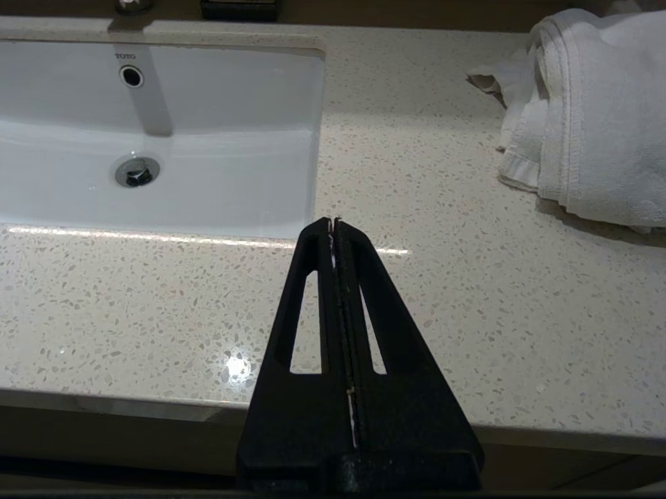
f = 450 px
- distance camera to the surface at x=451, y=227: 12.5 inches
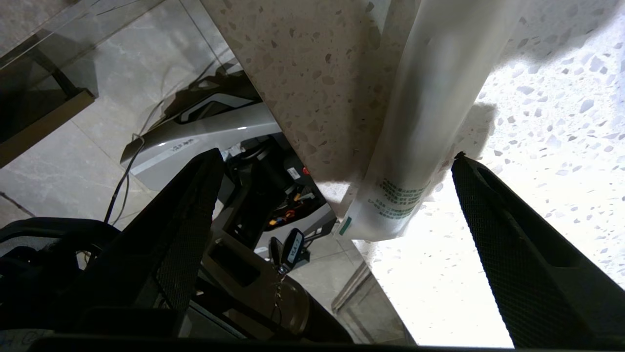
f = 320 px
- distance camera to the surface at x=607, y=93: 4.5 inches
